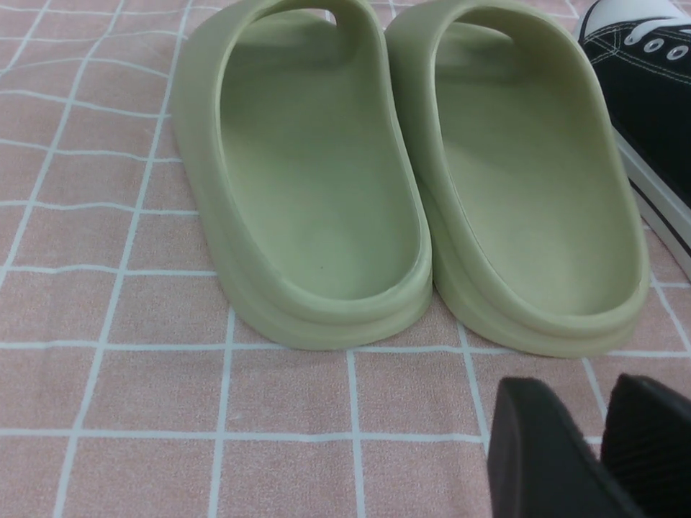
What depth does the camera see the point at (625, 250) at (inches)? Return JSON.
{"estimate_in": 10.9}
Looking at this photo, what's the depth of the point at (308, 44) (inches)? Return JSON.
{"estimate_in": 15.5}
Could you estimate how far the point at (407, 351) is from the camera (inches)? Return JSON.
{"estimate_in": 10.3}
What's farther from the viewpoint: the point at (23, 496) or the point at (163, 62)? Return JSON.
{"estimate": "point at (163, 62)"}
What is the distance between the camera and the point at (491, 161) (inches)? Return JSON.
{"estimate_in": 13.0}
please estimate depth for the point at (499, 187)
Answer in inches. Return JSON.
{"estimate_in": 12.4}
